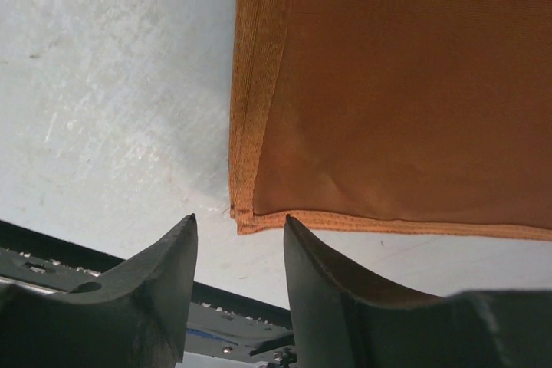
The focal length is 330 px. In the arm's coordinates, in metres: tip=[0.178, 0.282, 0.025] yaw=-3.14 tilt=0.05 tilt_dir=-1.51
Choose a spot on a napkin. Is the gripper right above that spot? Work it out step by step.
Napkin: at (413, 115)
Going straight down, the gripper lands at: (240, 200)
Gap right in the picture ≈ 0.065 m
Gap up in the picture ≈ 0.048 m
Picture right, in the arm's axes = (cos(yaw), sin(yaw)) = (cos(-3.14), sin(-3.14)) = (-1.000, -0.002)
Picture up, in the arm's axes = (-sin(yaw), cos(yaw)) = (0.002, -1.000)
Move = gap right × picture right + gap up × picture up = 0.065 × (-1.000, -0.002) + 0.048 × (0.002, -1.000) = (-0.065, -0.048) m
New position = tip + move = (0.178, 0.282) + (-0.065, -0.048) = (0.113, 0.234) m
Distance to move = √((-0.065)² + (-0.048)²) = 0.081 m
Lined up (within 0.02 m)? 0.081 ≥ 0.02, so no
